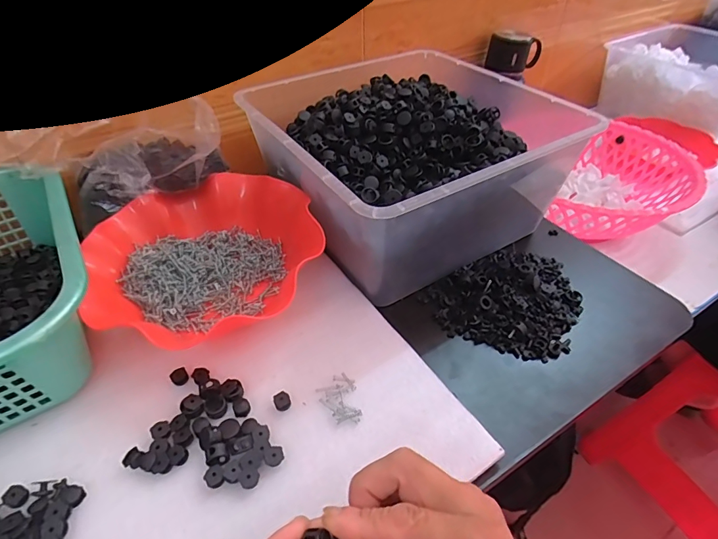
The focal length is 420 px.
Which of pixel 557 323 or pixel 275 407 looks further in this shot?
pixel 557 323

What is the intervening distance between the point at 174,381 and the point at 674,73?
98.0 cm

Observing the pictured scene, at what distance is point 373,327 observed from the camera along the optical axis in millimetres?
400

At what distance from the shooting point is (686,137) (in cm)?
79.0

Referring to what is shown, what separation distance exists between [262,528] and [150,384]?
6.00 inches

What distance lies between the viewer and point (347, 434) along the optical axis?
0.326m

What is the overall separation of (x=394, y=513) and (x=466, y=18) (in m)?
0.720

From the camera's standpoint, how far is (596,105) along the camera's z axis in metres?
0.937

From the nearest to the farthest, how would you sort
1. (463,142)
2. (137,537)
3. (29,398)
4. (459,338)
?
(137,537) < (29,398) < (459,338) < (463,142)

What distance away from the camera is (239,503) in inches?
11.59

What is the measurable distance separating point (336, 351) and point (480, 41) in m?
0.618

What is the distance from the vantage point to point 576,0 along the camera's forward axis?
904 millimetres

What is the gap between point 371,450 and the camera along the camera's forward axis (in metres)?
0.318

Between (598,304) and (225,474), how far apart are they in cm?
37.7

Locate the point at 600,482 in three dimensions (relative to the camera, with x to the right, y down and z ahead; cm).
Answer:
(57.5, 50.8, 100.7)

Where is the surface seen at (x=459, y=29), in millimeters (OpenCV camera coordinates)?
(164, -392, 690)

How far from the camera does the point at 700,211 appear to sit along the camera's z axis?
0.669 m

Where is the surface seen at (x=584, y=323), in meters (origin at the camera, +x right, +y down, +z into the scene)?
(0.219, 0.052, 0.412)

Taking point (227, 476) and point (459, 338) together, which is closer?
point (227, 476)

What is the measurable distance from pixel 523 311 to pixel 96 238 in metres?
0.424

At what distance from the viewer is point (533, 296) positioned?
42.4 centimetres

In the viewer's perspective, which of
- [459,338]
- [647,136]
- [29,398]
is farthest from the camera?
[647,136]

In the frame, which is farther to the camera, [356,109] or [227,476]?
[356,109]
